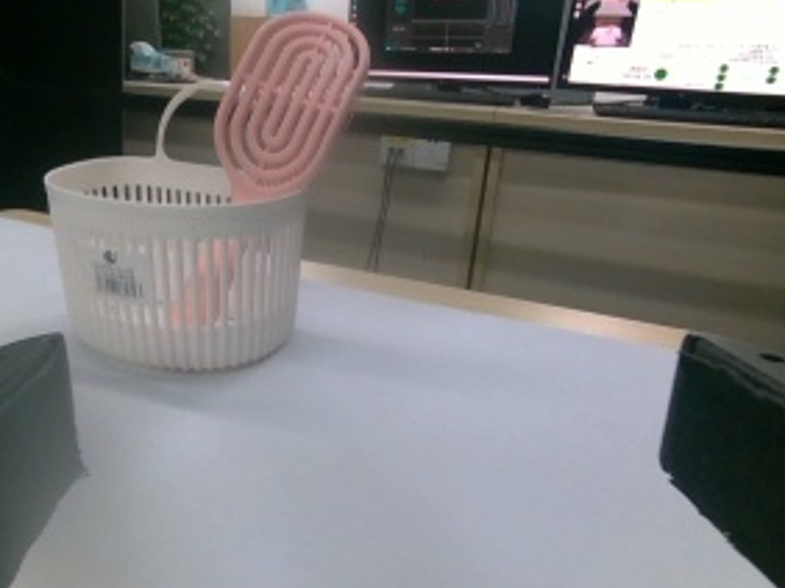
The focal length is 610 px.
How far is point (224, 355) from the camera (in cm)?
34.6
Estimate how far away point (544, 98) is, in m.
1.556
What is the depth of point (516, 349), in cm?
38.9
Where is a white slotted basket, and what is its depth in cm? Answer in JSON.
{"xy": [179, 260], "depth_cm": 31.7}
